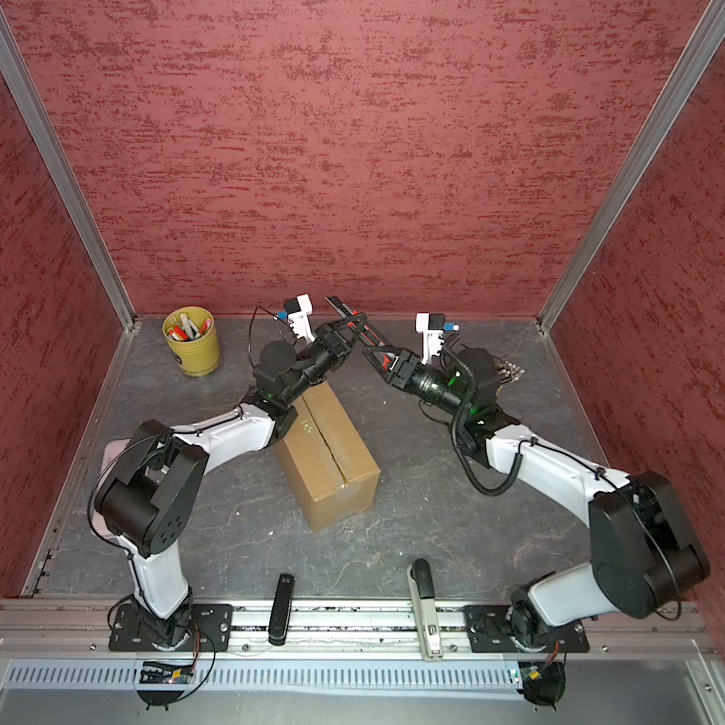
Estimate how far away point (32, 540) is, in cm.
86.7
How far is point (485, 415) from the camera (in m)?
0.677
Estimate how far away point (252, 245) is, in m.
1.076
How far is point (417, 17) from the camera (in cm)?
71.8
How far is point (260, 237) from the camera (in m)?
1.052
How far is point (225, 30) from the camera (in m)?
0.732
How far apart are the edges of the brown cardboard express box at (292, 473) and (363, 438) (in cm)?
14.5
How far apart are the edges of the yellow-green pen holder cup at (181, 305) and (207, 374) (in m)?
0.174
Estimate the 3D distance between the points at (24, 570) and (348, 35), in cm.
114.3
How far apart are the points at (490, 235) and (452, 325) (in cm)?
43.9
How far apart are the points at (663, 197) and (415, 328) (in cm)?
58.4
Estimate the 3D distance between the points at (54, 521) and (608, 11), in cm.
140.2
